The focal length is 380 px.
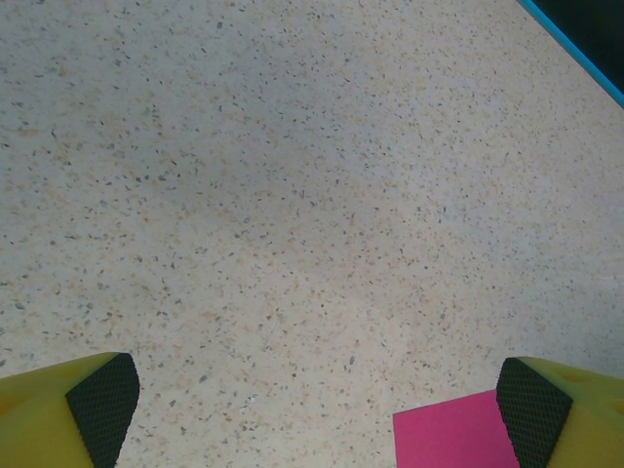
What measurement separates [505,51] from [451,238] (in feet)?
0.705

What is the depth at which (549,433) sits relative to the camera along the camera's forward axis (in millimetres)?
74

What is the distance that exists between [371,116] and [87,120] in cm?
18.9

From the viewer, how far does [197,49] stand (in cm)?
23.4

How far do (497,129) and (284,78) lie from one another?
21.3 cm

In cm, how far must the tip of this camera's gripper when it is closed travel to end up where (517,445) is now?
4.8

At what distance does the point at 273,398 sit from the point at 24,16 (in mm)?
246

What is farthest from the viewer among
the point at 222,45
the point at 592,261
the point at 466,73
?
the point at 592,261

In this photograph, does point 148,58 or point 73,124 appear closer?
point 73,124

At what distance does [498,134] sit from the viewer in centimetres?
35.0

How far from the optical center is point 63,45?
20.1cm

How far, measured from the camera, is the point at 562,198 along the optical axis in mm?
379

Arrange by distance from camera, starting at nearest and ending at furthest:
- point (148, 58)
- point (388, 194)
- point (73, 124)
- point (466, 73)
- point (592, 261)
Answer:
point (73, 124)
point (148, 58)
point (388, 194)
point (466, 73)
point (592, 261)

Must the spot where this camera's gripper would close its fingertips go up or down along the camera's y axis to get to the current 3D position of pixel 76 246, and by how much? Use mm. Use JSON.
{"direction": "up", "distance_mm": 28}

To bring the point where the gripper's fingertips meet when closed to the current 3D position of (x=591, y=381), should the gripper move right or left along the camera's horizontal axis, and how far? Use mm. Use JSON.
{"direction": "right", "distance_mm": 54}

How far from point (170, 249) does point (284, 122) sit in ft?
0.364

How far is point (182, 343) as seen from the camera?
0.672 feet

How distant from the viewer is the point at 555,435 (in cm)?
7.2

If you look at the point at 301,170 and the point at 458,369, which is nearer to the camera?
the point at 301,170

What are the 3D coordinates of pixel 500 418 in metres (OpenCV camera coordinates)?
(0.150, 0.147, 0.298)

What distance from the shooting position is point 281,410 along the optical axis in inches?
8.76

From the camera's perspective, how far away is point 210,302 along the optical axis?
0.704ft

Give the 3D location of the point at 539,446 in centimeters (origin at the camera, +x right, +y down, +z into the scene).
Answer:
(4.7, 4.4, 7.7)

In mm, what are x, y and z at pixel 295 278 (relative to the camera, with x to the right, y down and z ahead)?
(-10, 28, 240)

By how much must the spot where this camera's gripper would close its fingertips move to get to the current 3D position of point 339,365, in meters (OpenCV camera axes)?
(0.017, 0.050, 0.151)

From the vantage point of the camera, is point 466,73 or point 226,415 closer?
point 226,415

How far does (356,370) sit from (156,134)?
191 mm
